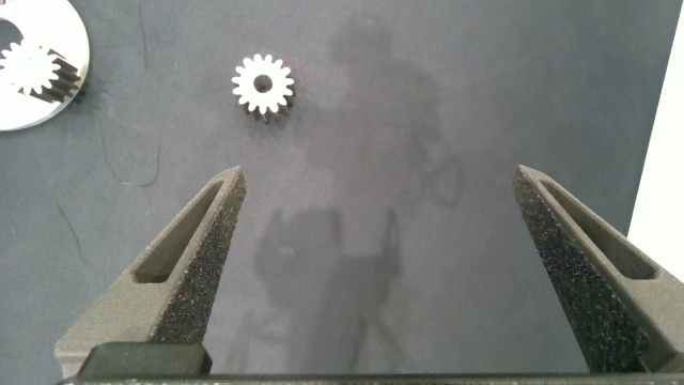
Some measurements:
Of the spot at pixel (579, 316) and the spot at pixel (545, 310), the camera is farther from the spot at pixel (545, 310).
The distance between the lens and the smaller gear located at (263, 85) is 0.302 meters.
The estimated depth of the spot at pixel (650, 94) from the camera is 0.363 meters.
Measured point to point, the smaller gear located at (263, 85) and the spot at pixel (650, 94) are 0.398 meters apart.
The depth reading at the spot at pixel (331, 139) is 0.322 meters.
